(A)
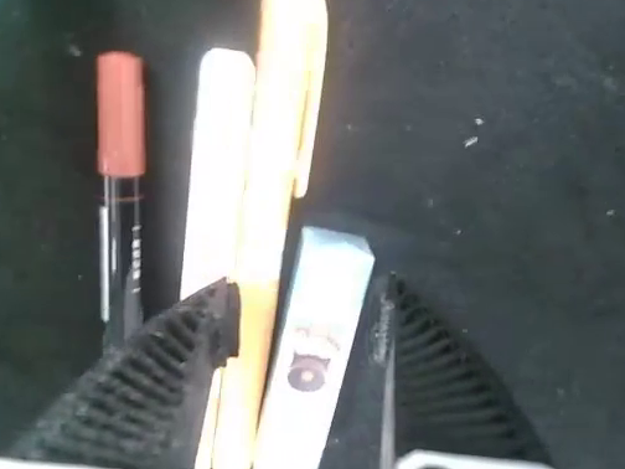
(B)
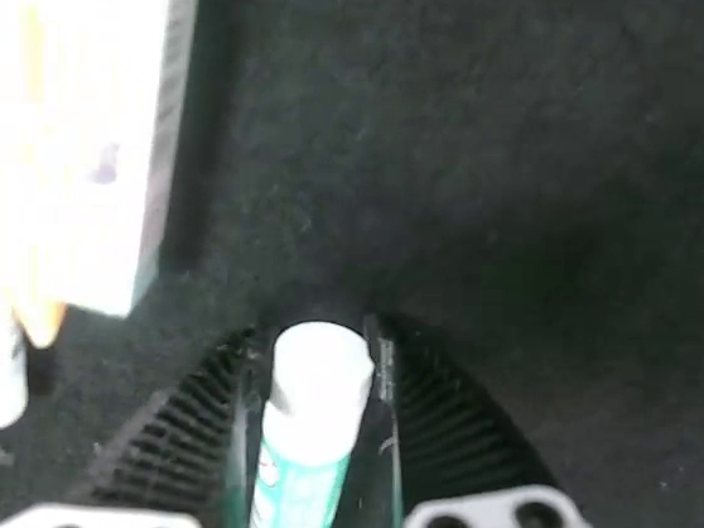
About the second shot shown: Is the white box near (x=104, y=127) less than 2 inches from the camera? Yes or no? no
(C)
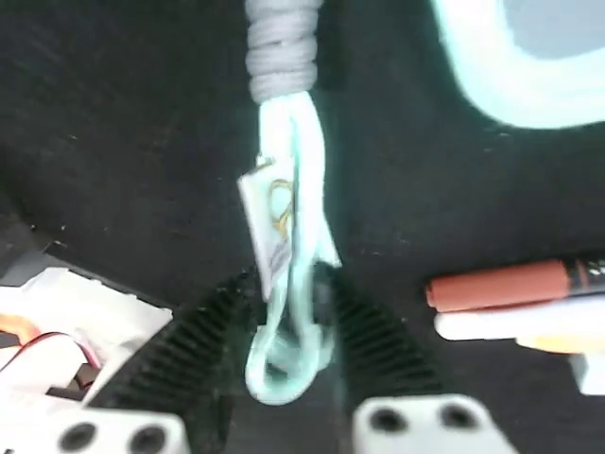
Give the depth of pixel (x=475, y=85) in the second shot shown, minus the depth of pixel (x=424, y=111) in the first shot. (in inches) -1.4
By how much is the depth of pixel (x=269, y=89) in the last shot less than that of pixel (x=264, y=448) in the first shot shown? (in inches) 1.3
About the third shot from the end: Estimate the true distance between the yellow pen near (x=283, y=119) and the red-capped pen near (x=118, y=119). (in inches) 1.4
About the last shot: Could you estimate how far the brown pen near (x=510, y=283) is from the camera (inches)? 5.4
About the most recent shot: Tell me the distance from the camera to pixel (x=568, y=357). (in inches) 6.4
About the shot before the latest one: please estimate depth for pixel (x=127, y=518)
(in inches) 3.0
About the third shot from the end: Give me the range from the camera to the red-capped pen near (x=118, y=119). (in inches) 4.6
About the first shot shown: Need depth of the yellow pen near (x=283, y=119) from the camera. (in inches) 4.7
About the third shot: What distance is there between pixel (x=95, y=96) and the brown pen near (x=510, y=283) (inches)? 5.6
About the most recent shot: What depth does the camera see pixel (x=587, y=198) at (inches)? 4.9
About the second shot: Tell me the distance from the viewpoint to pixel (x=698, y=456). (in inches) 5.1
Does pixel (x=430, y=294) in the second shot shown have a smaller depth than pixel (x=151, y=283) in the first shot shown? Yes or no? yes
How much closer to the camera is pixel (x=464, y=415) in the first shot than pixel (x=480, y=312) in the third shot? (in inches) 2.1
